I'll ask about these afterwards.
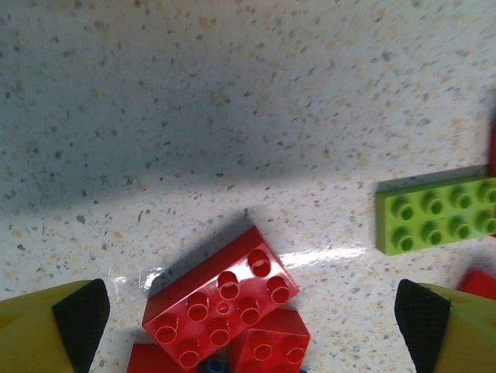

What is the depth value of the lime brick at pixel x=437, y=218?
152 mm
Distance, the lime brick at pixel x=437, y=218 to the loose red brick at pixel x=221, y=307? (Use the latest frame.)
116 mm
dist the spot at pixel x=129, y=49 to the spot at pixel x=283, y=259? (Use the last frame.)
117 mm
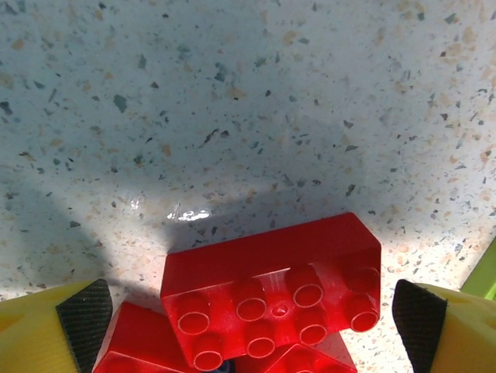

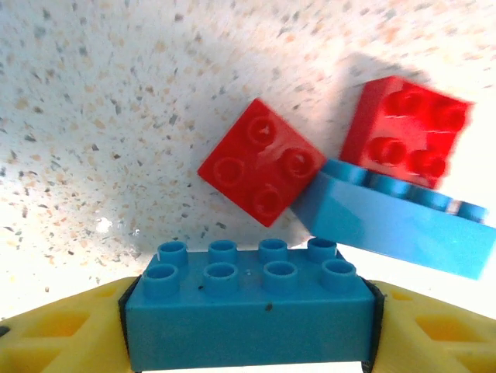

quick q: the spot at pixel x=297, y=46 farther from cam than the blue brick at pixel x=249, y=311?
Yes
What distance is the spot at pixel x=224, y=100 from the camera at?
112 mm
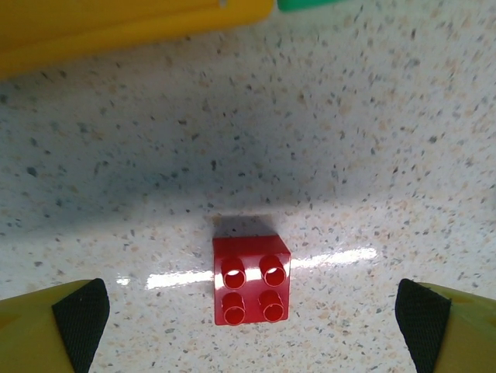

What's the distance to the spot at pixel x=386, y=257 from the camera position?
152 mm
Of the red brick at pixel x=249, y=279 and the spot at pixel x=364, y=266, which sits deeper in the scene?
The spot at pixel x=364, y=266
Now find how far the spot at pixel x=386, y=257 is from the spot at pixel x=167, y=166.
116 mm
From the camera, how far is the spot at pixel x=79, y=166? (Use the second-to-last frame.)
113 mm
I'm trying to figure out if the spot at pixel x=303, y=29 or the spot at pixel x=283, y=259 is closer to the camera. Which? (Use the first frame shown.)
The spot at pixel x=303, y=29
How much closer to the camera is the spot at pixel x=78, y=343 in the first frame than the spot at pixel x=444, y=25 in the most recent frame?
53 mm
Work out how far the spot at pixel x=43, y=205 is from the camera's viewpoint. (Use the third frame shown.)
115 mm
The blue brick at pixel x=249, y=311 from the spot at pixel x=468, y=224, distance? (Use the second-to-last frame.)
77 mm
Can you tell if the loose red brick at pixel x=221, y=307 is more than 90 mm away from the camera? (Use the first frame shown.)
Yes
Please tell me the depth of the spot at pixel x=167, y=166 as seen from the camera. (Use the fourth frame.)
128 mm
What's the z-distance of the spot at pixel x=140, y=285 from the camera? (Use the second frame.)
102 mm
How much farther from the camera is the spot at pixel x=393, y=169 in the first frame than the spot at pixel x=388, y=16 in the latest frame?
24 mm
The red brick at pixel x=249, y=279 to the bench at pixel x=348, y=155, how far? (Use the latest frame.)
71 mm
